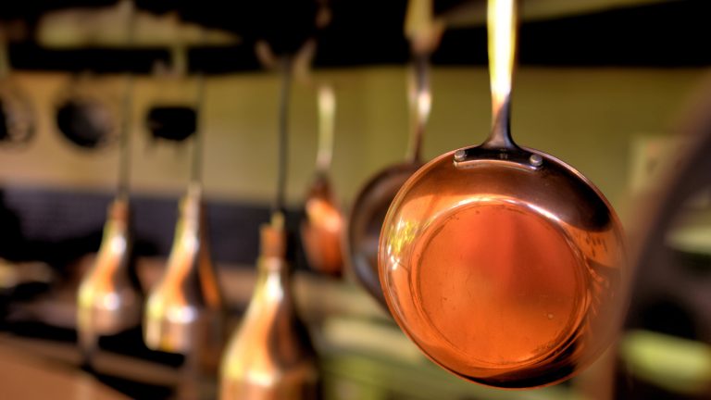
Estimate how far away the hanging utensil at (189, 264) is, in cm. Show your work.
Endpoints: (199, 78), (198, 350)
Real size ≈ 34.0 cm
Size in the image = √((199 - 198)² + (350 - 78)²) = 272 px
Focal length ≈ 570 px
Distance from the camera = focal length × real size / size in the image = 570 × 34.0 / 272 = 71.2 cm
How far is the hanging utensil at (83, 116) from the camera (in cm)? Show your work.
Endpoints: (87, 72), (87, 150)
Real size ≈ 18.1 cm
Size in the image = 150 - 72 = 78 px
Distance from the camera = focal length × real size / size in the image = 570 × 18.1 / 78 = 132.3 cm
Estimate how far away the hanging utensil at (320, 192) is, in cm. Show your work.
Endpoints: (324, 83), (324, 274)
Real size ≈ 38.8 cm
Size in the image = 274 - 83 = 191 px
Distance from the camera = focal length × real size / size in the image = 570 × 38.8 / 191 = 115.8 cm
